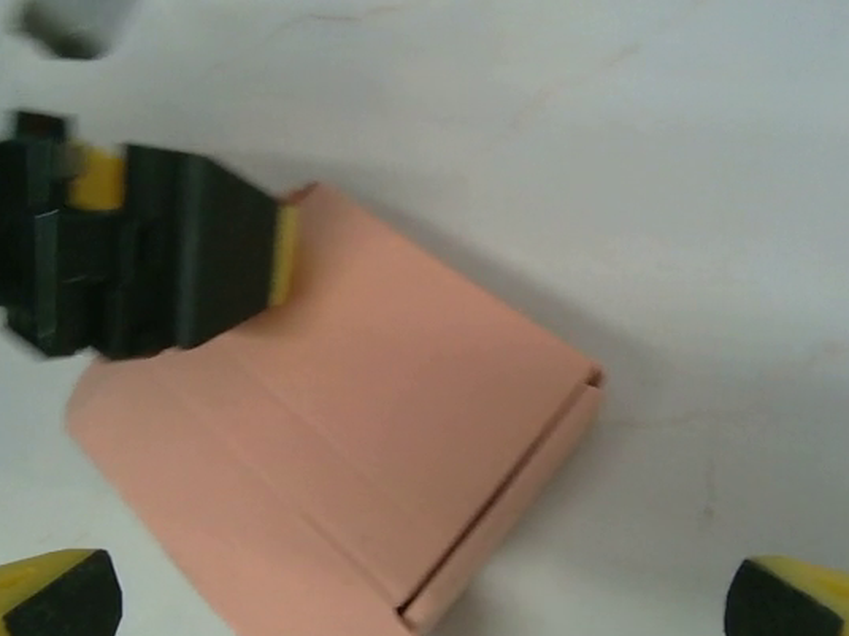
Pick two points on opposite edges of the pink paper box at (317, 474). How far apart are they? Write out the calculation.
Real span ~ 13.9 cm
Endpoints: (223, 617), (453, 271)
Apparent span = sqrt((453 - 223)**2 + (617 - 271)**2) = 415 px
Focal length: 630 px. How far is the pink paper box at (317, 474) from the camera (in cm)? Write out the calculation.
Depth = focal length * real span / apparent span = 630 * 13.9 / 415 = 21.1 cm
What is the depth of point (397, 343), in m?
0.217
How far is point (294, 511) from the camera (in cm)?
20.3
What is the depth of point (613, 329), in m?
0.249
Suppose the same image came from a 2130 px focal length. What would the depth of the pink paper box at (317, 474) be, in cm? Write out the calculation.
Depth = focal length * real span / apparent span = 2130 * 13.9 / 415 = 71.3 cm
